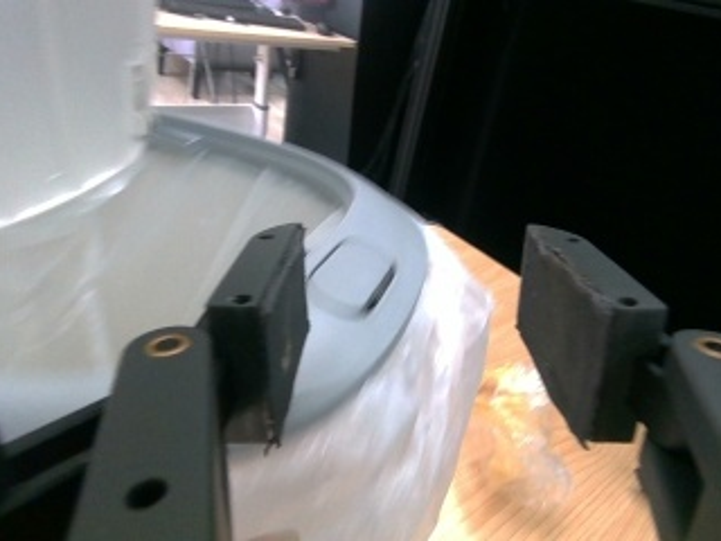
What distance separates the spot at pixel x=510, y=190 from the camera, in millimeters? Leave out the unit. 1492
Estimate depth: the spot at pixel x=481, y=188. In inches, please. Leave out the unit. 62.4
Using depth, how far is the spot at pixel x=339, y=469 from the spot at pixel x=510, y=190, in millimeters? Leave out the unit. 1481
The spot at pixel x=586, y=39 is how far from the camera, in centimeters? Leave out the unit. 120.7
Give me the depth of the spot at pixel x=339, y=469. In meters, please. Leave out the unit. 0.120
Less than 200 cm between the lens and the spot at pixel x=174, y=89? Nope.
